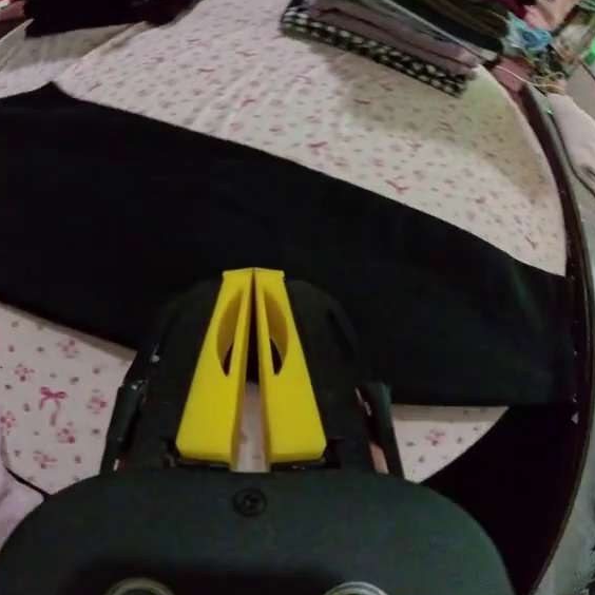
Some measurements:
Question: Which has more distance from the camera: the pants at <213, 215> or the spot at pixel <447, 208>?
Answer: spot at pixel <447, 208>

Question: depth from camera for the spot at pixel <338, 90>
Use meters. Leave out the unit.
Answer: 0.494

Question: distance camera the spot at pixel <429, 385>
Use meters. Leave out the unit.
Answer: 0.346

Question: Which of these two is further from the camera: the spot at pixel <312, 187>, the spot at pixel <75, 363>?
Answer: spot at pixel <312, 187>

